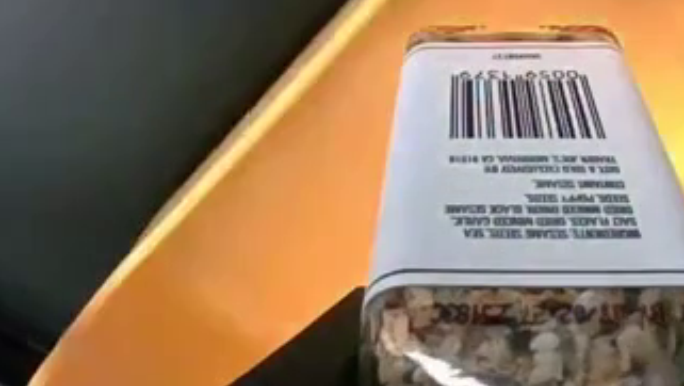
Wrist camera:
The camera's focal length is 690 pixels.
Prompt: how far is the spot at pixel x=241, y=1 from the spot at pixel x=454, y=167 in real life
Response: around 0.127 meters

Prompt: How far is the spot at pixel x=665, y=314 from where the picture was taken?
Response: around 0.069 meters

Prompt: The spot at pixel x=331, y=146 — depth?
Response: around 0.221 meters

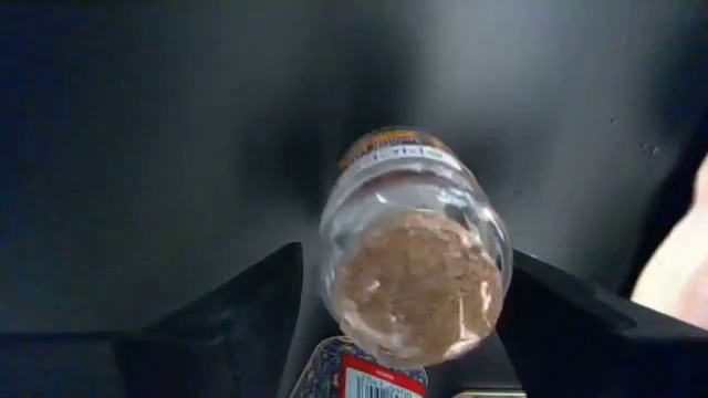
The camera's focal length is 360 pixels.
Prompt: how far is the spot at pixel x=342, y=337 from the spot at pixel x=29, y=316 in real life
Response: around 0.131 meters

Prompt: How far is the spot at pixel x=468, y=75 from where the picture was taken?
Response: around 0.103 meters

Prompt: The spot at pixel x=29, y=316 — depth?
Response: around 0.147 meters

